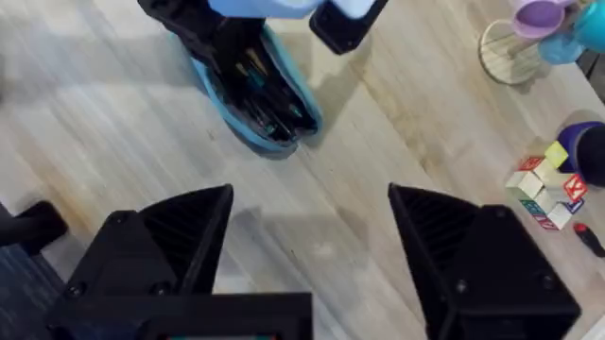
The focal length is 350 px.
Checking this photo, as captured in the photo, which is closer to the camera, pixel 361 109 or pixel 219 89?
pixel 219 89

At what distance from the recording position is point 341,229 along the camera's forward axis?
46.8cm

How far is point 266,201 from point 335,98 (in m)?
0.169

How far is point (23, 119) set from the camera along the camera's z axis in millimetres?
412

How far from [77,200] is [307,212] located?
0.923ft

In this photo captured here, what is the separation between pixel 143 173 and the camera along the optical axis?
1.414 ft

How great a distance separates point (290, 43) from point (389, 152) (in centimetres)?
20.3

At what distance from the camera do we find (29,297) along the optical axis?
43.20 inches

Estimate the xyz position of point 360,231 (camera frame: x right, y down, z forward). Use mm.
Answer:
(73, 91, 472)

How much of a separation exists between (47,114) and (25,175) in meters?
0.076

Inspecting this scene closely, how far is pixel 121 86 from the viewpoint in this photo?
433 mm

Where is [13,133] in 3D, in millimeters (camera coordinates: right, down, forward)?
(-348, -38, 410)

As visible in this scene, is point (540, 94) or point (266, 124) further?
point (540, 94)

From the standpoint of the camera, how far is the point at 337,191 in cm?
47.1

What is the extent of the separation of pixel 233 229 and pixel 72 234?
0.188 m

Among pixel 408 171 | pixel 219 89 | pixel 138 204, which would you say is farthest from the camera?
pixel 408 171

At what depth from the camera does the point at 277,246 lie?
17.82 inches

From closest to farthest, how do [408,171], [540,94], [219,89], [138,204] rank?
[219,89], [138,204], [408,171], [540,94]

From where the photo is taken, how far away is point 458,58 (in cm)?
51.4

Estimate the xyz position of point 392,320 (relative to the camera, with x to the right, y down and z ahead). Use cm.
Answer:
(11.7, 21.2, 47.2)

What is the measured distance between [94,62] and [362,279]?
44.3cm

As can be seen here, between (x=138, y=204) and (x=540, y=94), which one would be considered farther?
(x=540, y=94)

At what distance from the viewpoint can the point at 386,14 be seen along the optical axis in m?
0.498
